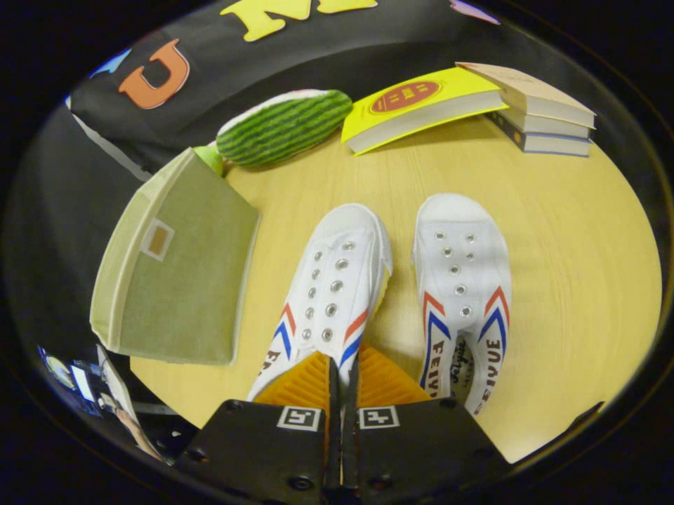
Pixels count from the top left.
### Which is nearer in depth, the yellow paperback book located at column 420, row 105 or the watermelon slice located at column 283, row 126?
yellow paperback book

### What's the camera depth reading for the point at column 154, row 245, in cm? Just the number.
18.2

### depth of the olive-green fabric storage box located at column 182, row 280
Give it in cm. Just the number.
21.4

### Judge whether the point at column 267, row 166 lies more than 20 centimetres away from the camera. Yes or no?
yes

